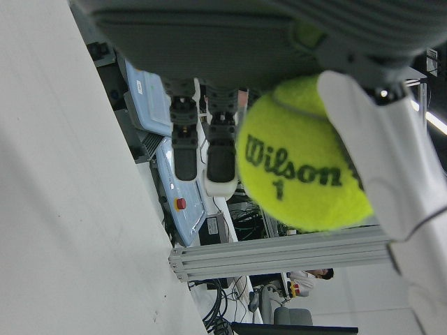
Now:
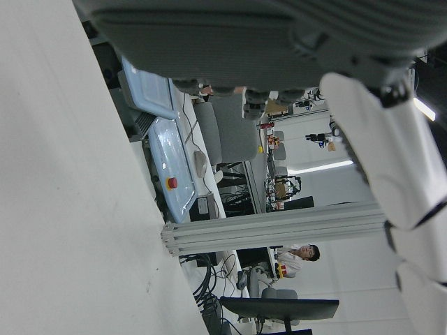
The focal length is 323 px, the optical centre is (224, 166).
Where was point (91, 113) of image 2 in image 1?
[95, 136]
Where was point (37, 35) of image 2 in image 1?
[40, 59]
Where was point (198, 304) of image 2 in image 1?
[207, 330]
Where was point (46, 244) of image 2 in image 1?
[45, 277]
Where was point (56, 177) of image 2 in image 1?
[58, 204]
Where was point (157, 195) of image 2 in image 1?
[165, 216]
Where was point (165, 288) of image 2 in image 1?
[173, 316]
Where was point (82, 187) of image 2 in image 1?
[85, 213]
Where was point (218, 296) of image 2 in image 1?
[230, 322]
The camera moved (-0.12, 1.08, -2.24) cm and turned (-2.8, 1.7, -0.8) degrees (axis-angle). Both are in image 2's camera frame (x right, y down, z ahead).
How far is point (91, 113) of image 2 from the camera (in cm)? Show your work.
Match in image 1: (95, 136)
Lens distortion: small
Corrected for the turn = (95, 136) rotated by (2.8, -1.7, 0.8) degrees = (83, 118)
Parallax in x = 83 - 91 = -8 px, too small to triangulate
Depth ≈ 49.7 cm
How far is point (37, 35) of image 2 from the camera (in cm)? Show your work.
Match in image 1: (40, 59)
Lens distortion: small
Corrected for the turn = (40, 59) rotated by (2.8, -1.7, 0.8) degrees = (25, 36)
Parallax in x = 25 - 37 = -12 px
Pixels from centre = 25 - 224 = -199 px
Depth = (focal length * move right - pixels from centre * move ahead) / parallax = (323 * (-0.12) - (-199) * (-2.24)) / (-12) = (-38.76 - 445.76) / (-12) = -484.52 / (-12) = 40.4 cm
